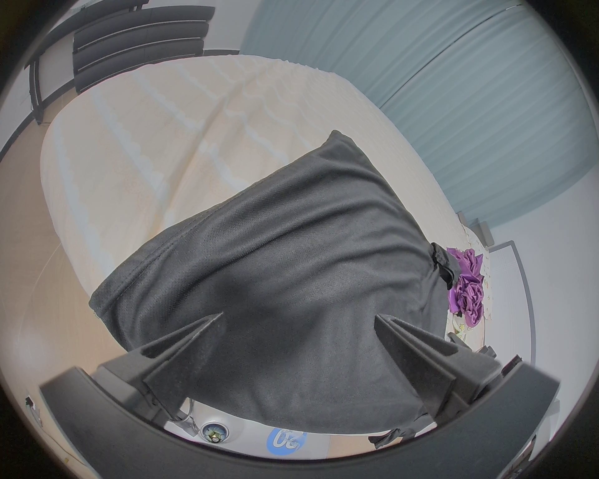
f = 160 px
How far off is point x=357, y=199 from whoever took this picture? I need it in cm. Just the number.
23.3
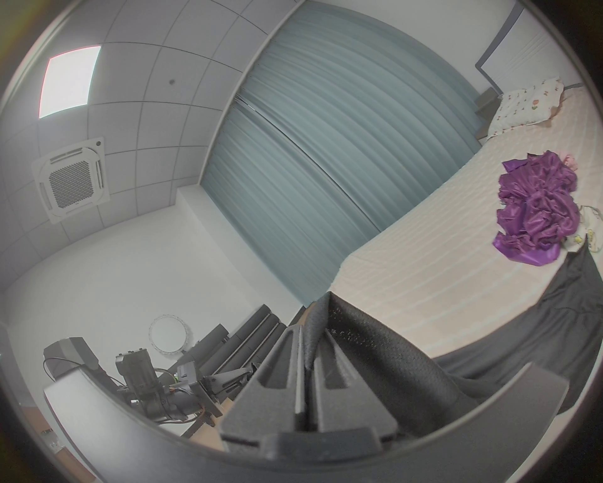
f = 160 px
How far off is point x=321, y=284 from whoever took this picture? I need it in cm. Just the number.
223.1
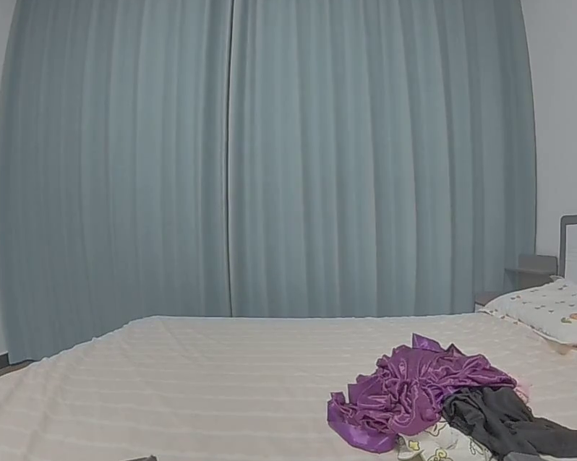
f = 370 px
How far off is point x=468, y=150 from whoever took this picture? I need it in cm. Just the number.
190.3
